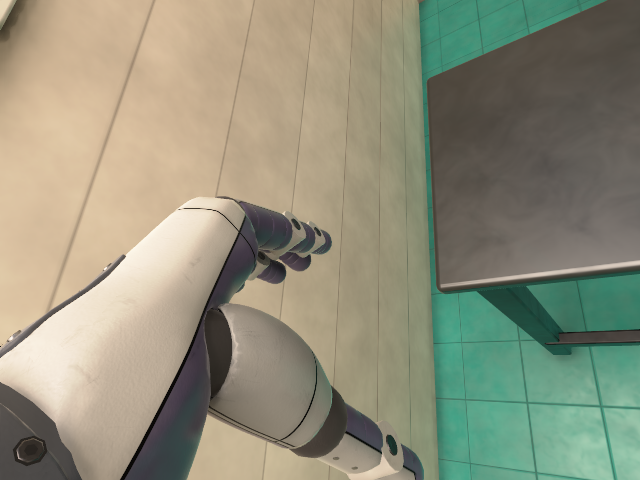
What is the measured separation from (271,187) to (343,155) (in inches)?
13.83

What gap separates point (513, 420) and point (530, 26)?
151.0 centimetres

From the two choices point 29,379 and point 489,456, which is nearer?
point 29,379

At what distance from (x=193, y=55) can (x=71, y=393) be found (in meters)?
0.782

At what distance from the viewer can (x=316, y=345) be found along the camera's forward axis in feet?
2.829

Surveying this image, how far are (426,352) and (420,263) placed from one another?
12.31 inches

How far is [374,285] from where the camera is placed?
1.123 meters

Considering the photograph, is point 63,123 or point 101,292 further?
point 63,123

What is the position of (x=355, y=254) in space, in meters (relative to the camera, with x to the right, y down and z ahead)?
(0.097, 0.040, 1.069)

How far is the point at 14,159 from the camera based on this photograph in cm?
46.8

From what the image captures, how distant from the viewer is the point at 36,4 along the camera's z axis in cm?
52.1

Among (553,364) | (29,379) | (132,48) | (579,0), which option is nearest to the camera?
(29,379)

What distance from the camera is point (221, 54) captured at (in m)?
0.789

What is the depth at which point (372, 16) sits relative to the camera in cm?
149.8

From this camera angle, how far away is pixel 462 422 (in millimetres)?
1246

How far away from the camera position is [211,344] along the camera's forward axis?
92 millimetres

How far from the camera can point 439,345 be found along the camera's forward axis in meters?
1.376

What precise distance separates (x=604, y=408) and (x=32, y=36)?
144.9cm

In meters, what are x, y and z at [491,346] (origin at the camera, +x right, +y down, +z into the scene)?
(0.557, 0.346, 1.274)

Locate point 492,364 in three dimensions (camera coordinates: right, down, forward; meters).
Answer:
(0.551, 0.398, 1.253)

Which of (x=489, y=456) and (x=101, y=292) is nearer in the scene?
(x=101, y=292)

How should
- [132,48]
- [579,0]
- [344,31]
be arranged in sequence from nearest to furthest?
[132,48] < [344,31] < [579,0]

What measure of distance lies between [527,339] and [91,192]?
4.048 ft
